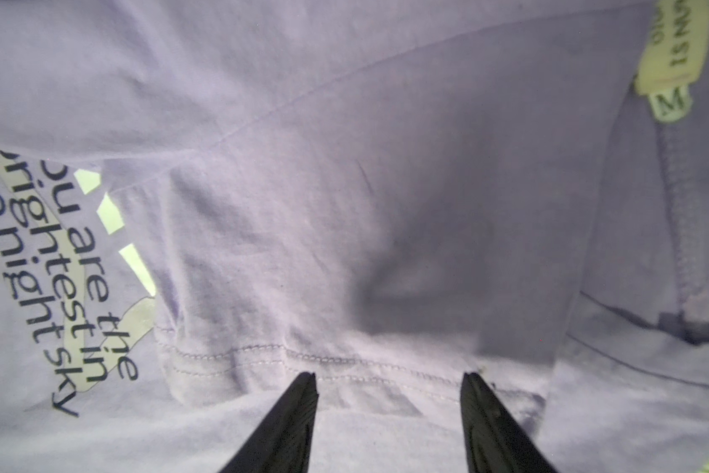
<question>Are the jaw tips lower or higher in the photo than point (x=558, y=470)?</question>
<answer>higher</answer>
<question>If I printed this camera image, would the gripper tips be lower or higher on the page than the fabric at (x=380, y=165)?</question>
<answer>lower</answer>
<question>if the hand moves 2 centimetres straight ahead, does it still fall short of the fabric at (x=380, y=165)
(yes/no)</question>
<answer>yes</answer>
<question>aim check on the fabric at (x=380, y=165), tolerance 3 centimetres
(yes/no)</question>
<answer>no</answer>
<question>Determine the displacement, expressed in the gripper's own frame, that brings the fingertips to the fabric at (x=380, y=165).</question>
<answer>left by 0.2 centimetres / up by 6.1 centimetres / forward by 3.6 centimetres</answer>
